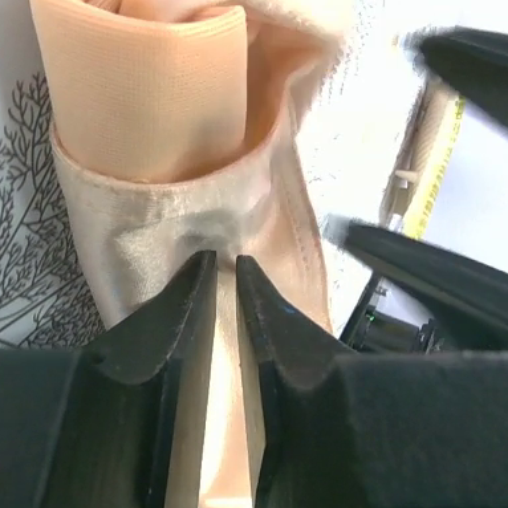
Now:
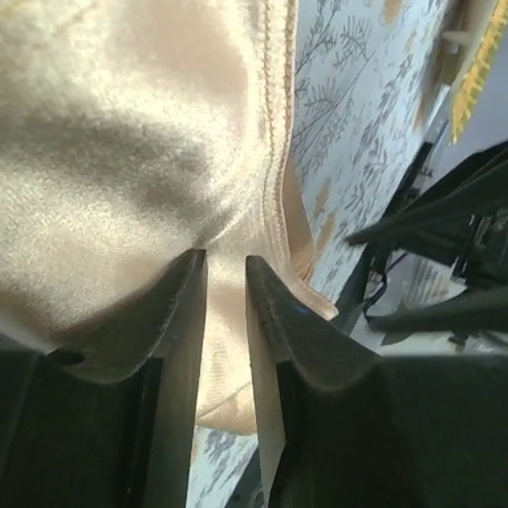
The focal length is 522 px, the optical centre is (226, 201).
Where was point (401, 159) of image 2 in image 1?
[360, 278]
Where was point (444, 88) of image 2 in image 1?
[396, 217]
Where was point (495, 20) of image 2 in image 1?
[437, 163]
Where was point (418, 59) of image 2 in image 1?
[377, 192]
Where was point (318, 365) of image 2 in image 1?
on the gripper
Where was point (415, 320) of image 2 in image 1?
moved
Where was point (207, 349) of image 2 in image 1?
[222, 427]
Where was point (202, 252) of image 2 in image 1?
moved
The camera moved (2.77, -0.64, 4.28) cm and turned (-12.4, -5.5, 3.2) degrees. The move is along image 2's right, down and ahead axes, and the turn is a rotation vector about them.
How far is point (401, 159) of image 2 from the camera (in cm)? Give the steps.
Same point in image 1: (360, 278)
Lens distortion: small
Corrected for the turn = (360, 278) rotated by (12.4, 5.5, -3.2) degrees = (415, 156)
Parallax in x = 415 - 401 = 14 px
Pixels from centre = 415 - 226 = 189 px
Depth = (focal length * move right - pixels from centre * move ahead) / parallax = (522 * 2.77 - 189 * 4.28) / 14 = (1445.94 - 808.92) / 14 = 637.02 / 14 = 45.5 cm
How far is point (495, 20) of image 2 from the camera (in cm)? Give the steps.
Same point in image 1: (437, 163)
Lens distortion: small
Corrected for the turn = (437, 163) rotated by (12.4, 5.5, -3.2) degrees = (503, 27)
Parallax in x = 503 - 495 = 8 px, too small to triangulate
Depth by eye ~ 49.0 cm
